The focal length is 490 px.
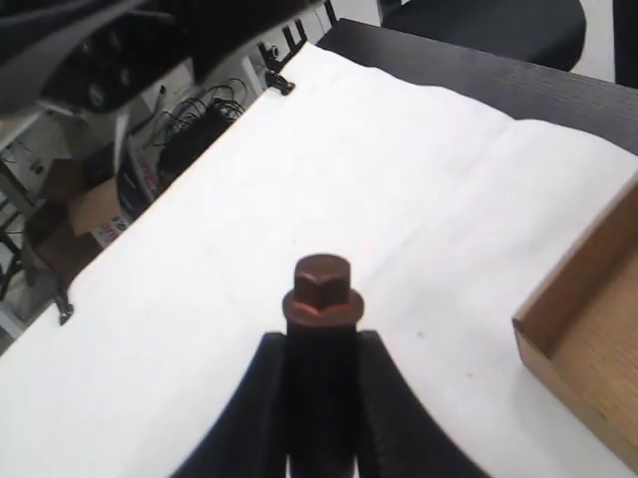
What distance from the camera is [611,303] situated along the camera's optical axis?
30.0 centimetres

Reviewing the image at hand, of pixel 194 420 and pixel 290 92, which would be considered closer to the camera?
pixel 194 420

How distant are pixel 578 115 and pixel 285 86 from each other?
1.195ft

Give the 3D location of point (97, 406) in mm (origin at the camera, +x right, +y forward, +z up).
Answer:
(-202, 425, -164)

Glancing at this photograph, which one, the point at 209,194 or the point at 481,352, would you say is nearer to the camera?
the point at 481,352

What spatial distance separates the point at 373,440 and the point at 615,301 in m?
0.268

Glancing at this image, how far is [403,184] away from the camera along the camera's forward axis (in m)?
0.461

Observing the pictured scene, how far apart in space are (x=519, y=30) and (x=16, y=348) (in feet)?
3.054

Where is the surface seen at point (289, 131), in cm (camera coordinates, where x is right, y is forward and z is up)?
(-5.3, 60.3, 10.3)

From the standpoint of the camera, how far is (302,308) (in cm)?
10.3

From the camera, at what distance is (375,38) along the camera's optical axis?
67.4 cm

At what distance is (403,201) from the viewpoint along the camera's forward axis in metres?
0.445

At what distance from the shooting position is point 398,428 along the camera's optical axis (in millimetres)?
83

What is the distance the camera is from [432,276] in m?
0.377

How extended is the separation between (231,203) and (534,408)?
37.3 centimetres

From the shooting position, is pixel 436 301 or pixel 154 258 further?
pixel 154 258

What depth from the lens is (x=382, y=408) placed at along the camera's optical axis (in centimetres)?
8.8
